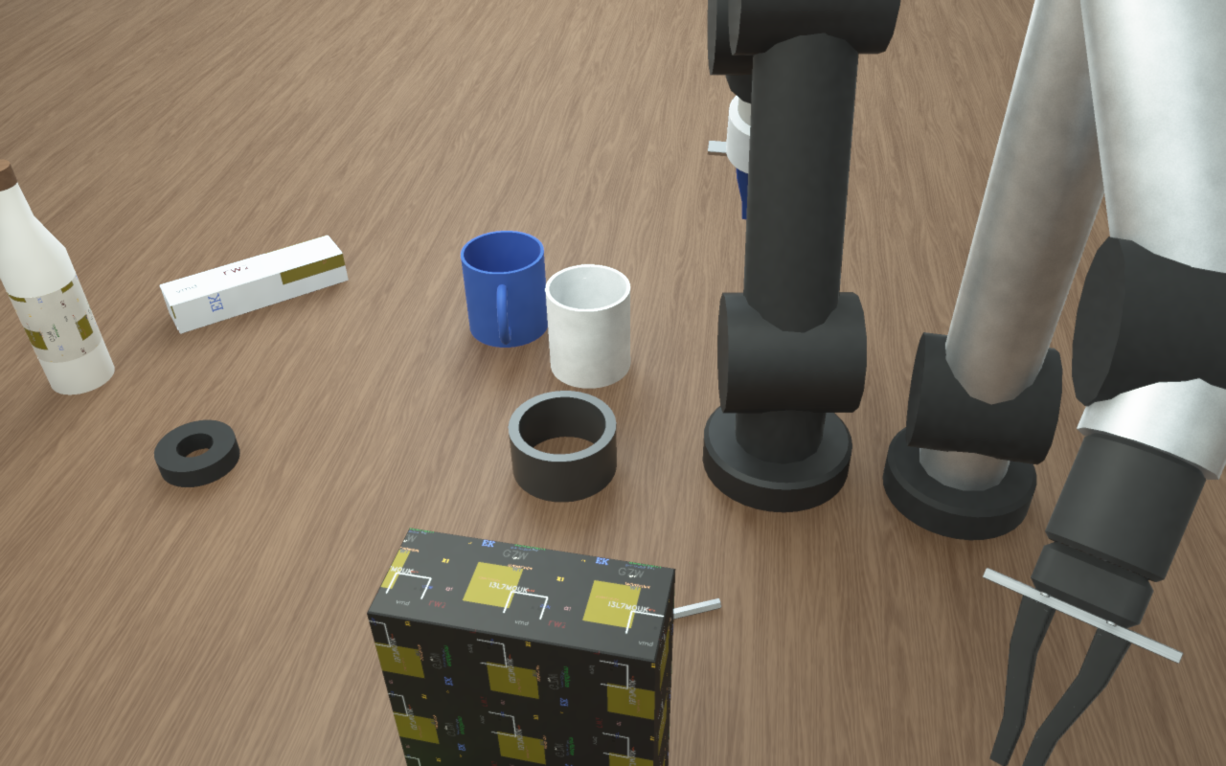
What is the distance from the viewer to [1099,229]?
47.61 inches

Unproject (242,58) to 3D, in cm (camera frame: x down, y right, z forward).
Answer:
(-54.7, -62.4, 168.8)

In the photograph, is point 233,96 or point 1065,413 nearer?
point 1065,413

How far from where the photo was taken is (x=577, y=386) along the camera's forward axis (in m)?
0.986

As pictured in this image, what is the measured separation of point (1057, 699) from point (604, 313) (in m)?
0.488

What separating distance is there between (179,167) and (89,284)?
295 mm

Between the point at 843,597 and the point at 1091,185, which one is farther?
the point at 843,597

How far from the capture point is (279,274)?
1.092m

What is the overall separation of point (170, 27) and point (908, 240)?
1.395 meters

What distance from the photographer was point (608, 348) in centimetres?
96.0

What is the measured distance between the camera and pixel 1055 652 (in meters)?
0.736

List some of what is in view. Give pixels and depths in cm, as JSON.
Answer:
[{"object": "box", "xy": [254, 283], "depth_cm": 108.2}]

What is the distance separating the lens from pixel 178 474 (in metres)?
0.875

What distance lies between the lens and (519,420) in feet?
2.871

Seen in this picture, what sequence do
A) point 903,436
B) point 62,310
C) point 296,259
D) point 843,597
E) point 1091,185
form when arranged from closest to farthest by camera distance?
1. point 1091,185
2. point 843,597
3. point 903,436
4. point 62,310
5. point 296,259

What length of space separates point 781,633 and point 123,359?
723 mm

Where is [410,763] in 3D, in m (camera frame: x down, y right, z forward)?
(0.228, -0.121, 0.598)

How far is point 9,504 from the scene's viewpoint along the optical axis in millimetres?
872
